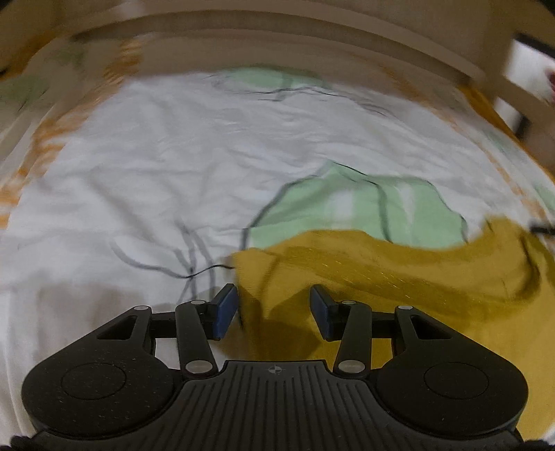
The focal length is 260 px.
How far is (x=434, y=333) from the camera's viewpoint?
0.248 feet

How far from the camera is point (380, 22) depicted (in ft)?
1.958

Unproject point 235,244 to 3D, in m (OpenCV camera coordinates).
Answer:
(-0.028, 0.009, 0.186)

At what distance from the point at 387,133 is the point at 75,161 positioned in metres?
0.418

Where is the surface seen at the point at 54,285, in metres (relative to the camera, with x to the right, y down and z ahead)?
(-0.154, 0.037, 0.130)

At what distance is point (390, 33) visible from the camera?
622mm

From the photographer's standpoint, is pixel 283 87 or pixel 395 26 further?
pixel 395 26

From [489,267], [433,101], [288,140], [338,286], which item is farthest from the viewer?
[433,101]

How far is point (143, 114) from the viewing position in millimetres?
309

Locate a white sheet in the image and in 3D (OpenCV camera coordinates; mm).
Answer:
(173, 156), at (-106, -81, 251)

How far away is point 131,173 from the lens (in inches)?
8.78

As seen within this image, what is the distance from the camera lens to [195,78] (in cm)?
45.9

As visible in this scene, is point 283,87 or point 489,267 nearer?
point 489,267

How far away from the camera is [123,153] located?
244 millimetres

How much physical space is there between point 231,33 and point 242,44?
3.34 inches

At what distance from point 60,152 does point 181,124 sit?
0.557ft

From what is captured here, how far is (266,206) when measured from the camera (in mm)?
213

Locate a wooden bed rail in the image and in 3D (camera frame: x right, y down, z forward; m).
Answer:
(277, 31), at (0.013, -0.663, 0.661)

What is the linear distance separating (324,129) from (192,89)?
10.10 inches
